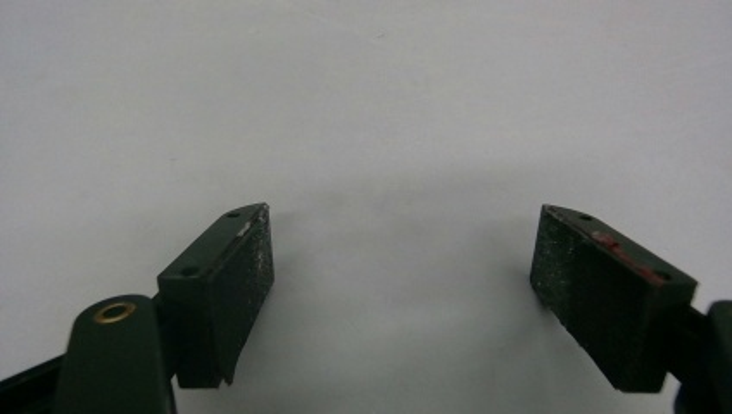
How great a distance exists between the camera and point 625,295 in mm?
66

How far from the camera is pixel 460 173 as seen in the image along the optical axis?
0.130 m

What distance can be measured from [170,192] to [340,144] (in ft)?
0.203

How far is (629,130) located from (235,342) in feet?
0.486

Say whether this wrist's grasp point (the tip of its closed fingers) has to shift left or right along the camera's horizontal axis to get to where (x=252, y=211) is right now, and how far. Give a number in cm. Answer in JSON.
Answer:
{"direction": "left", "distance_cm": 3.6}

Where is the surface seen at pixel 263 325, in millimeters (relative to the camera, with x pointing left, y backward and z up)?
(30, -109, -34)

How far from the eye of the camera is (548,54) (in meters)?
0.155

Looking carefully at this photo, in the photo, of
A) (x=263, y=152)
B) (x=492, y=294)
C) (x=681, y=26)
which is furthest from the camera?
(x=681, y=26)

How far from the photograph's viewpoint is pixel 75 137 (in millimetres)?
141

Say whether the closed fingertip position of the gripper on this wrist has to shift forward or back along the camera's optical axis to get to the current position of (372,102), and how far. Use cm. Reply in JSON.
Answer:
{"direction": "forward", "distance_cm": 3.1}

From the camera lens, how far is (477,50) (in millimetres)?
156

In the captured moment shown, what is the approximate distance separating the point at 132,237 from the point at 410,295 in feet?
0.302

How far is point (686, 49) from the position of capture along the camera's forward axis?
0.154m

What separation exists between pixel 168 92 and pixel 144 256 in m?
0.069

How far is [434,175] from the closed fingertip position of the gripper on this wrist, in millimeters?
28

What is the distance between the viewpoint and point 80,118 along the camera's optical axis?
0.474 ft

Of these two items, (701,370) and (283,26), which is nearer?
(701,370)

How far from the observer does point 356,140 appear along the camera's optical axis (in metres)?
0.137

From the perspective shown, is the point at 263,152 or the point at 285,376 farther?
the point at 263,152

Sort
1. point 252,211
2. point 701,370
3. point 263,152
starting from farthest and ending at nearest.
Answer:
point 263,152, point 252,211, point 701,370

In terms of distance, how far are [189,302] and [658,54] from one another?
0.632 feet

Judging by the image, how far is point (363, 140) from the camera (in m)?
0.137

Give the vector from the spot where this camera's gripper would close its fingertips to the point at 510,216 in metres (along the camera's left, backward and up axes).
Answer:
(-0.037, -0.009, 0.004)

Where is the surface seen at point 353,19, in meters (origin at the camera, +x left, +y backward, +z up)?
(0.006, -0.167, 0.084)

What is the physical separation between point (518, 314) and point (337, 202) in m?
0.065

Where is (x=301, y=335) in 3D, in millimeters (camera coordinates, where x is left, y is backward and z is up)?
(19, -107, -37)

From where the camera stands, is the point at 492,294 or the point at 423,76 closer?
the point at 492,294
